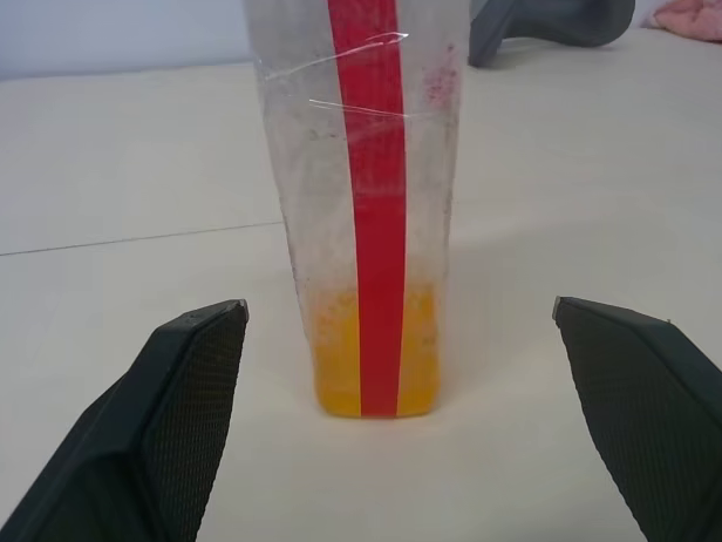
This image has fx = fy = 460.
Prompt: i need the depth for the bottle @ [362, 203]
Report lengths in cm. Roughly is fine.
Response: About 11 cm

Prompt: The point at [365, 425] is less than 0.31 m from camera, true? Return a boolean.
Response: True

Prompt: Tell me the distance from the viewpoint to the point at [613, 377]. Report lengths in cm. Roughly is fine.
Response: About 8 cm

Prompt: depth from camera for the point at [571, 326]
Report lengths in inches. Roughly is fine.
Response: About 4 in

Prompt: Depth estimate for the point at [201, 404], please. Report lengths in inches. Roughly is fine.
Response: About 3 in

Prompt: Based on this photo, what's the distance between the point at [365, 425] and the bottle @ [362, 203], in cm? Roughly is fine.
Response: About 8 cm

